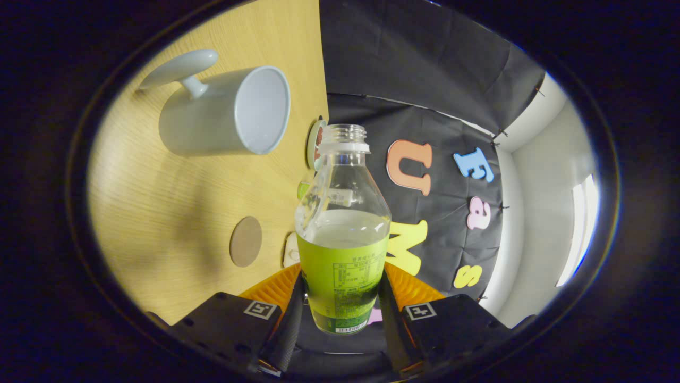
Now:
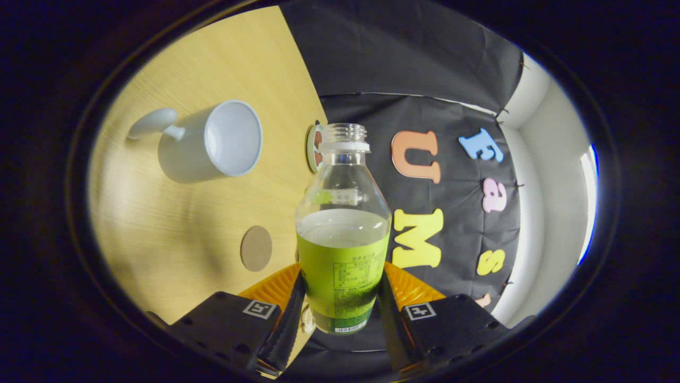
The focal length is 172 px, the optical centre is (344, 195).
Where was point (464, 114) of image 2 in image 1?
[462, 131]
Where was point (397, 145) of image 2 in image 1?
[393, 153]
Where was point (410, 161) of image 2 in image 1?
[403, 170]
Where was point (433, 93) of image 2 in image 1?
[437, 107]
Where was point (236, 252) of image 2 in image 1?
[225, 244]
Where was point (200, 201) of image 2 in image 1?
[196, 181]
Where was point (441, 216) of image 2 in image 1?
[425, 228]
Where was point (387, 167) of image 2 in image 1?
[380, 174]
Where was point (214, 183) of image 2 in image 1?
[215, 161]
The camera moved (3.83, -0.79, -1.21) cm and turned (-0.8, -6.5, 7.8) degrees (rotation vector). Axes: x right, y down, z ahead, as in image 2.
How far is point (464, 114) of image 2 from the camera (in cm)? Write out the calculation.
In image 1: (462, 131)
Lens distortion: too large to triangulate
Estimated depth ~ 85.0 cm
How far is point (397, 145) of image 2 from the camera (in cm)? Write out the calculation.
In image 1: (393, 153)
Lens distortion: too large to triangulate
Estimated depth ~ 83.5 cm
